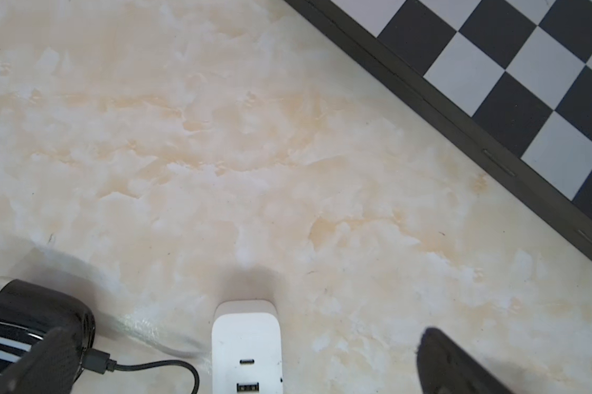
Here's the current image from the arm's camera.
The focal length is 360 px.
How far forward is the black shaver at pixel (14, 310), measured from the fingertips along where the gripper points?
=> Roughly 7.7 cm ahead of the tips.
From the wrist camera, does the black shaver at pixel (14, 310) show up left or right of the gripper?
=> Left!
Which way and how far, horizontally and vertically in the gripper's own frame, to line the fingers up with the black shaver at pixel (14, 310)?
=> Move 13.0 cm left and 7.7 cm down.
